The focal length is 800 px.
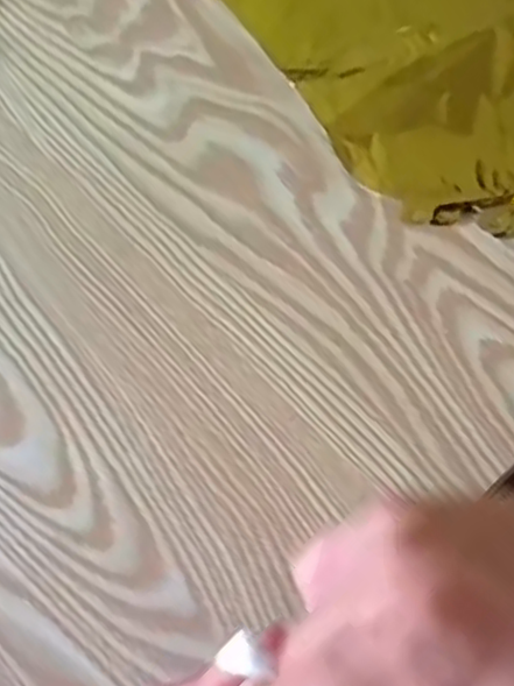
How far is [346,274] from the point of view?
39.1cm

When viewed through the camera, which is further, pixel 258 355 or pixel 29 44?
pixel 29 44

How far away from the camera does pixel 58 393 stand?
385 millimetres

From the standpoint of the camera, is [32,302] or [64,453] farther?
[32,302]

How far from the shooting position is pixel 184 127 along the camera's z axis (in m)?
0.453

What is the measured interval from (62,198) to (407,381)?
0.684 feet

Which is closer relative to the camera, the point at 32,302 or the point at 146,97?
the point at 32,302

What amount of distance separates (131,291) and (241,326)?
0.060 metres

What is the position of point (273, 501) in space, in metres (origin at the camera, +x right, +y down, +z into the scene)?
(0.007, 0.069, 0.341)

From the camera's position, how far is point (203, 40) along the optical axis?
1.579ft

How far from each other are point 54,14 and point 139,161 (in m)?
0.128

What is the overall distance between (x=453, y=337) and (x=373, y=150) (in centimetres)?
11.4

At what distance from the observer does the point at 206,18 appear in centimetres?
48.9

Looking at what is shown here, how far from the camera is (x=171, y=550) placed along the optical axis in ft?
1.106

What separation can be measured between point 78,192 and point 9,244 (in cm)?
4.4

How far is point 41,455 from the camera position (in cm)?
37.0

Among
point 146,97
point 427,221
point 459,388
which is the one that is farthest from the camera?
point 146,97

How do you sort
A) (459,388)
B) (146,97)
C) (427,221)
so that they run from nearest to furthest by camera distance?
(459,388), (427,221), (146,97)

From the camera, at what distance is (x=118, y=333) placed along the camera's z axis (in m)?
0.395

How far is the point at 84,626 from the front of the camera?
0.328 m

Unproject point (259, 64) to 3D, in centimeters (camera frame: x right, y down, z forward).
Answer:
(0.3, -15.4, 46.5)

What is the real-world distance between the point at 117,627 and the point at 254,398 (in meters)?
0.114

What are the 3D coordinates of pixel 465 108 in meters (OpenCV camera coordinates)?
(0.111, -0.123, 0.423)
